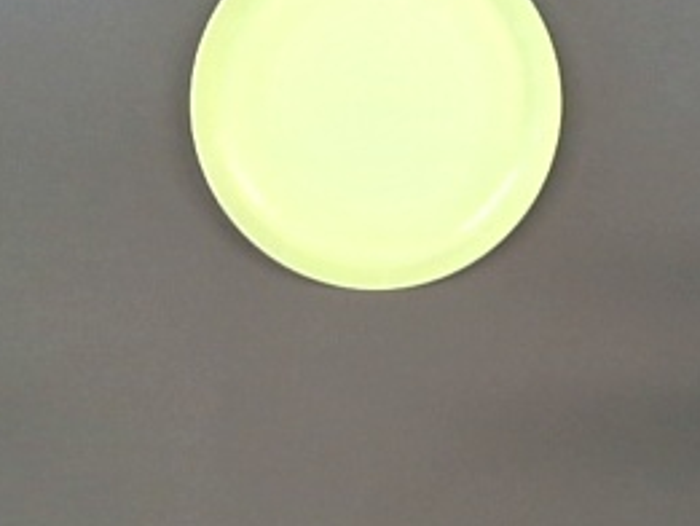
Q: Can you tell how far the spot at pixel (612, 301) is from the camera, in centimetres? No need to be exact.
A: Depth: 55 centimetres.
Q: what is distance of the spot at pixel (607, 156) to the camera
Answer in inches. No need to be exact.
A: The spot at pixel (607, 156) sits about 21 inches away.
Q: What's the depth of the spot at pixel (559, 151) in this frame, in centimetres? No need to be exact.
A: Close to 54 centimetres.
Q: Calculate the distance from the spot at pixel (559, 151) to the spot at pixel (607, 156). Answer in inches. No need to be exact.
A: Best guess: 1 inch.
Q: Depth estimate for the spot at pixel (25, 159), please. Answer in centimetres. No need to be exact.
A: I'd estimate 55 centimetres.
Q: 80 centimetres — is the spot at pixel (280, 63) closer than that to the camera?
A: yes
